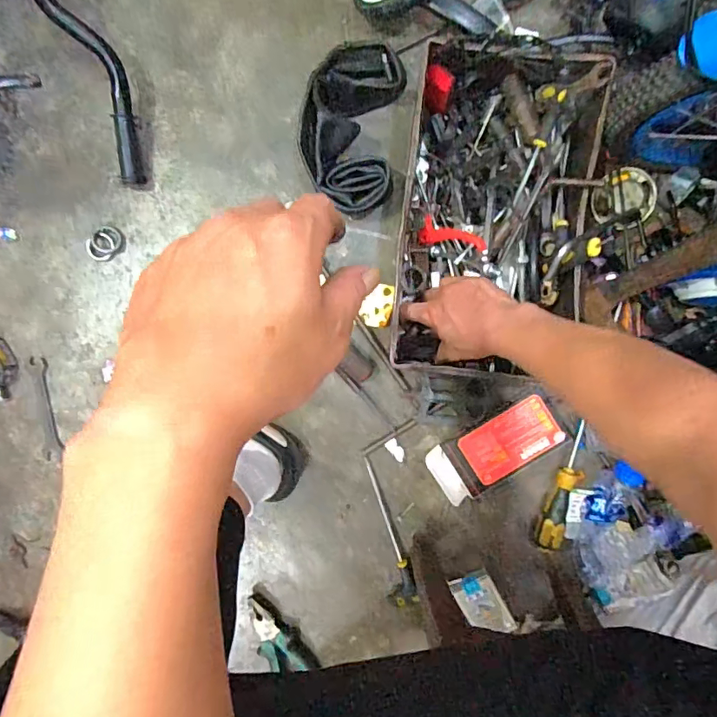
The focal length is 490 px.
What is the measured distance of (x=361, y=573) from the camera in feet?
2.243

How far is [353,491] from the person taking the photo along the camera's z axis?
676 millimetres

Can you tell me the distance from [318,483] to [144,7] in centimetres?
66.1

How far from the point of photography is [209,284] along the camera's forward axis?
18.7 centimetres

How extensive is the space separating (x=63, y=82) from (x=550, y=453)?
0.809 metres

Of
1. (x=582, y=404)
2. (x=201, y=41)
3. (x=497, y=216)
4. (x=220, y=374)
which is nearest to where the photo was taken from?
(x=220, y=374)

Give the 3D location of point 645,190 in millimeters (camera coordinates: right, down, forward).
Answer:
(357, -209, 611)

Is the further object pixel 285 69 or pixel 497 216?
pixel 285 69

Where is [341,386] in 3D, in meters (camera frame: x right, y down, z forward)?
(-0.023, 0.038, 0.661)

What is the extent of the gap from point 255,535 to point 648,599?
20.37 inches

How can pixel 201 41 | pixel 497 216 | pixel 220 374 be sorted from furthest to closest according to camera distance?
pixel 201 41 > pixel 497 216 > pixel 220 374

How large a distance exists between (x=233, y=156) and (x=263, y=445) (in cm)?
37.9

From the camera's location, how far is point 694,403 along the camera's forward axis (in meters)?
0.272

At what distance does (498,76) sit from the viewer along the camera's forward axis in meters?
0.566

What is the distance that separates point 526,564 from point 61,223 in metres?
0.774

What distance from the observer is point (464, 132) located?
0.596 m

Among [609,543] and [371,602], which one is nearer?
[609,543]

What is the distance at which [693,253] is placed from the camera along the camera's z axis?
18.75 inches

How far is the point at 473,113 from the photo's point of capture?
1.935 feet

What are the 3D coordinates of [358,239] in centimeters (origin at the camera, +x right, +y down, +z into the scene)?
(0.1, -15.8, 65.0)

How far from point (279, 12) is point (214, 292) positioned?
0.613 meters

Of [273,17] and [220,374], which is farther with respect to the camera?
[273,17]

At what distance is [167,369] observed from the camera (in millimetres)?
163
